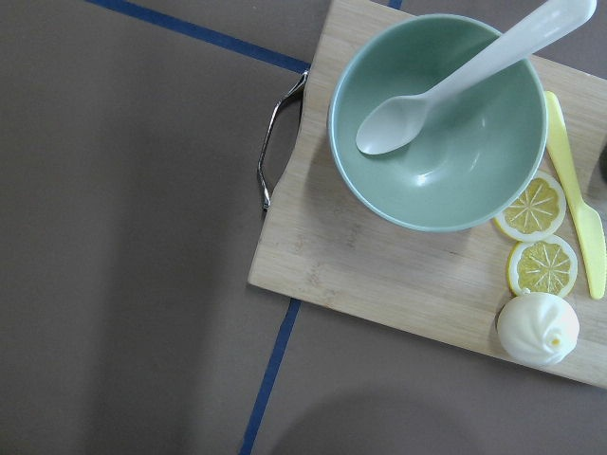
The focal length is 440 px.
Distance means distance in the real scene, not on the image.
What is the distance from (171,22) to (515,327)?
0.358 meters

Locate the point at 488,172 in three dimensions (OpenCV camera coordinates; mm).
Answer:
(128, -37, 305)

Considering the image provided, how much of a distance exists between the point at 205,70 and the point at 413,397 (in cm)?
32.0

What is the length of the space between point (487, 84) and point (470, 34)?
37 mm

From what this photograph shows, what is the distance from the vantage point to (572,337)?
0.331 meters

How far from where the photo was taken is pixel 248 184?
354mm

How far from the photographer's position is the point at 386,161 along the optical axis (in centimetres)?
32.7

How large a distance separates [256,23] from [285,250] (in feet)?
0.595

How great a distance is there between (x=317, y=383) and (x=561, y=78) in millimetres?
318

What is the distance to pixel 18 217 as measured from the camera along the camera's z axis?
0.351 metres

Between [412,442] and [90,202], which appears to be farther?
[412,442]

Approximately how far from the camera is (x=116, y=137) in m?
0.349

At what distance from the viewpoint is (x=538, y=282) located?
35.8 centimetres

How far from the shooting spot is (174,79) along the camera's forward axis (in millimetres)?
347

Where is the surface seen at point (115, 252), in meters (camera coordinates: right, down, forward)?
(-0.153, 0.022, 0.355)

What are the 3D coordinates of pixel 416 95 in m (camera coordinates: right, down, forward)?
(0.082, -0.096, 0.322)

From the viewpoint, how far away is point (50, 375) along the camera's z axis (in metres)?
0.361

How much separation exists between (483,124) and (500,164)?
33 millimetres

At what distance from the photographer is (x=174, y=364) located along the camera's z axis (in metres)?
0.363

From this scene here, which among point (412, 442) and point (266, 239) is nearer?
point (266, 239)
